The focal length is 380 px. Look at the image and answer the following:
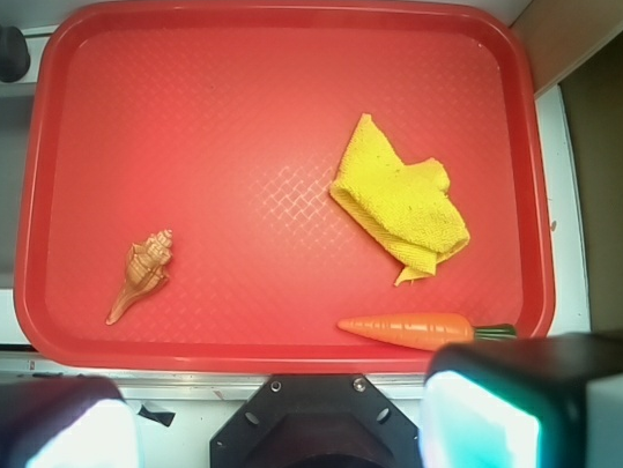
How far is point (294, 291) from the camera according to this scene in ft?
1.005

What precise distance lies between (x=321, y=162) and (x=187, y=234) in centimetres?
12.6

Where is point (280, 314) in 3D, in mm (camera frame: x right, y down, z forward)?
(-25, 65, 303)

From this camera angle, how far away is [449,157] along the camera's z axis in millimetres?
336

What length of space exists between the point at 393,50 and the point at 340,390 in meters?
0.294

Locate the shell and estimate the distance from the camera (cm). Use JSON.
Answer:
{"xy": [142, 274], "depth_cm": 27.3}

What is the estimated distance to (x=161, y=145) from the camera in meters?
0.313

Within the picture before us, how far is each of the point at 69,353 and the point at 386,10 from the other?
385 millimetres

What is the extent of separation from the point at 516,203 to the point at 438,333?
135mm

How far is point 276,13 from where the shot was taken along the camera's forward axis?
33.2cm

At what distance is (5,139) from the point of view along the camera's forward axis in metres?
0.305

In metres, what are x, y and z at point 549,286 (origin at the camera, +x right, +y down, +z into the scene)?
(0.195, 0.042, 0.313)

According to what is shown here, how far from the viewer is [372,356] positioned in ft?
0.973

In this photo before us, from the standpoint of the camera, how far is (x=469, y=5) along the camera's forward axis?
0.345 m

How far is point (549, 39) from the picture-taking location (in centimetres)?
32.1
